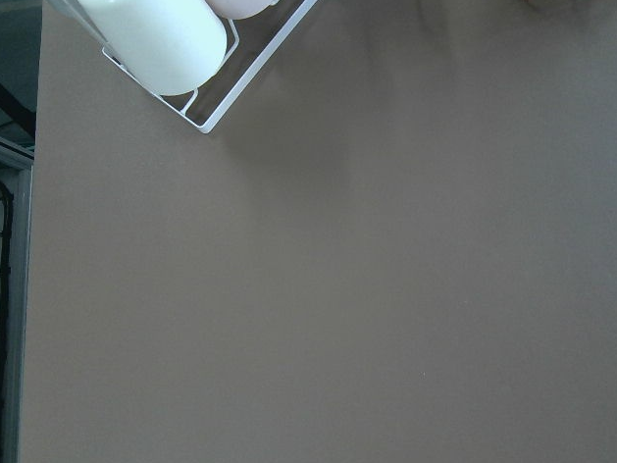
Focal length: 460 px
> Which sits further from the lens, the point at (285, 129) or the point at (540, 317)?
[a] the point at (285, 129)
[b] the point at (540, 317)
[a] the point at (285, 129)
> Give me the depth of the point at (509, 367).
[a] 34.2 centimeters
[b] 22.4 centimeters
[a] 34.2 centimeters
> In terms of distance to the camera, which is greater: the point at (89, 162) or the point at (487, 189)?
[a] the point at (89, 162)
[b] the point at (487, 189)
[a] the point at (89, 162)
